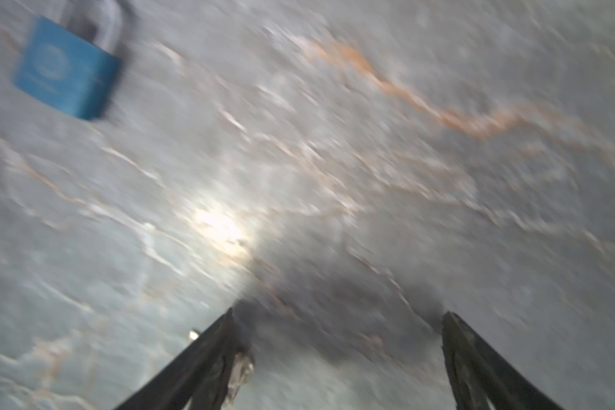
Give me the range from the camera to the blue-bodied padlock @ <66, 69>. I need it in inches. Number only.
3.2

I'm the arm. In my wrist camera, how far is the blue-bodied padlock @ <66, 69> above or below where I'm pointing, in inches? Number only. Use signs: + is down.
-3.4

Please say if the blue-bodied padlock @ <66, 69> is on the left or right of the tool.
left

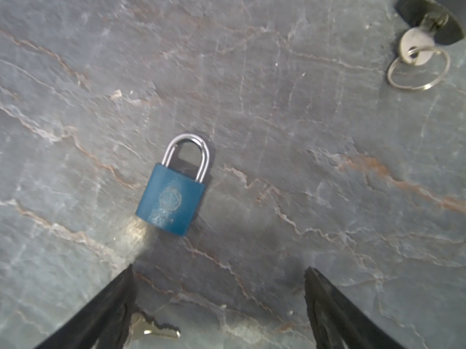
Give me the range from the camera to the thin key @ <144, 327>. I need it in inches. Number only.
3.9

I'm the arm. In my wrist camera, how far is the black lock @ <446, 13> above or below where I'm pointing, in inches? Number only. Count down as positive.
-4.2

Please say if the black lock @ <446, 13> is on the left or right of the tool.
right

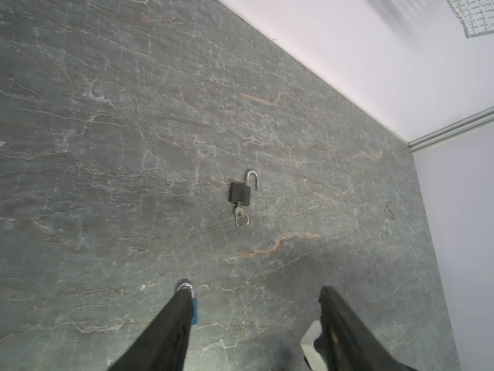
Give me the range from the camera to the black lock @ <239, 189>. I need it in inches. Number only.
12.4

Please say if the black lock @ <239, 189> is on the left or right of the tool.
left

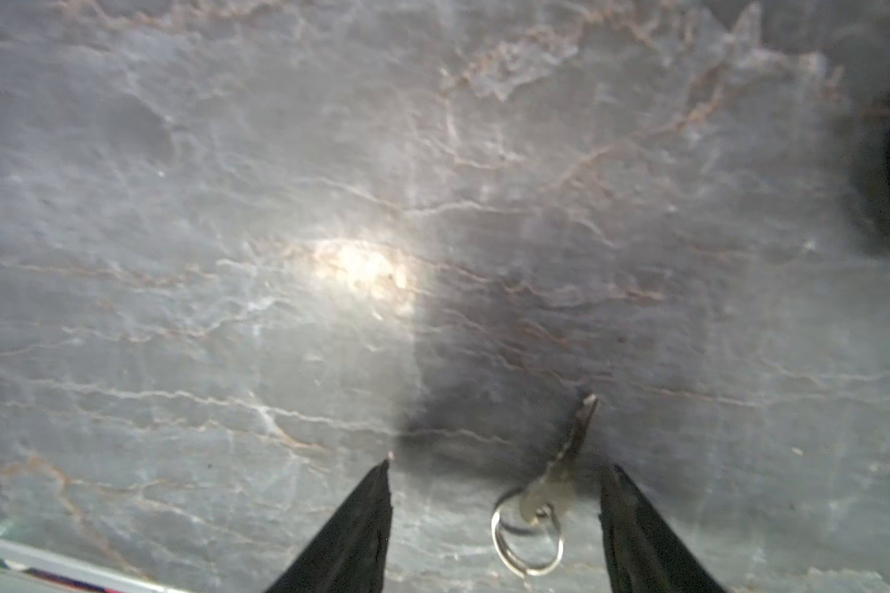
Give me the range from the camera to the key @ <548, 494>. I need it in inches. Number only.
4.0

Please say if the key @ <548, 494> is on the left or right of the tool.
right

